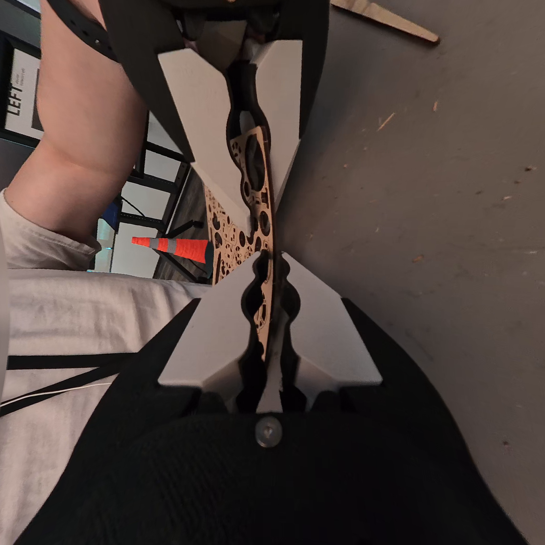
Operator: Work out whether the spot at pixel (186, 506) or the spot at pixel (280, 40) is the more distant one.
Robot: the spot at pixel (280, 40)
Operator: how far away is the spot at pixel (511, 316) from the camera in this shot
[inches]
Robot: 3.0 inches
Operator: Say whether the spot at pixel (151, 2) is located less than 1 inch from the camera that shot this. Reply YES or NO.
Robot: NO
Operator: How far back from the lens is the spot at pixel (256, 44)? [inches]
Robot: 4.4 inches
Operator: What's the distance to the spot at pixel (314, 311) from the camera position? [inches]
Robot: 3.5 inches
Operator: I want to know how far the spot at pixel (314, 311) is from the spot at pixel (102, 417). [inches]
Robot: 2.7 inches
